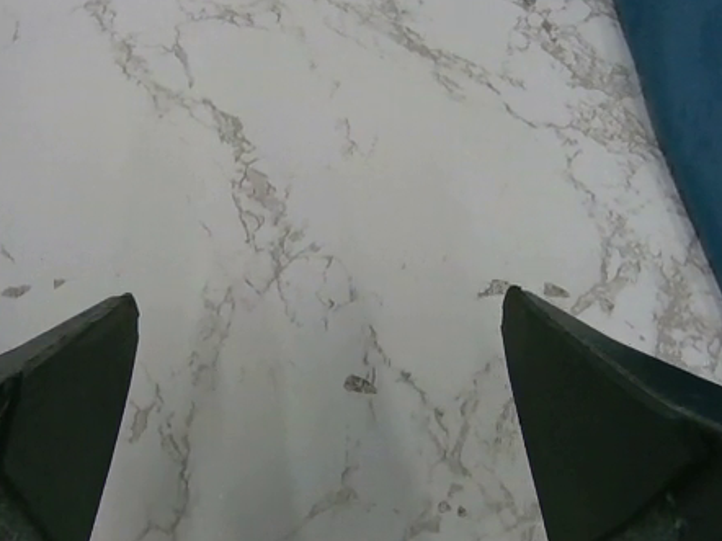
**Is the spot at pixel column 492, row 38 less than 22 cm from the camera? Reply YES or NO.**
NO

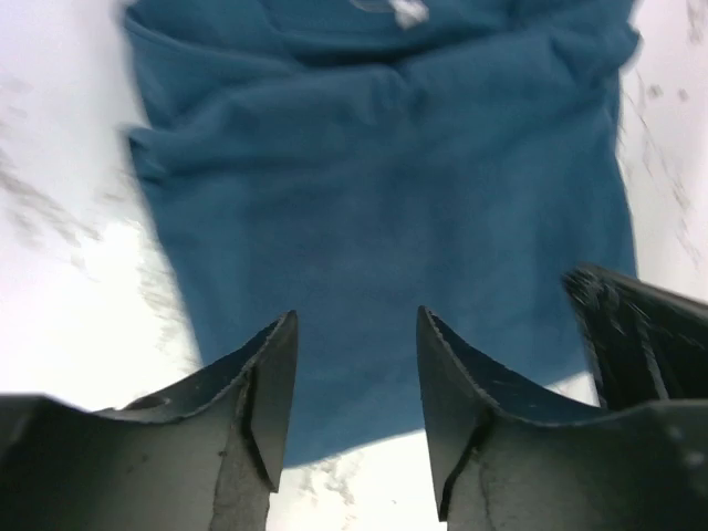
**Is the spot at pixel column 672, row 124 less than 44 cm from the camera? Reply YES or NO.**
YES

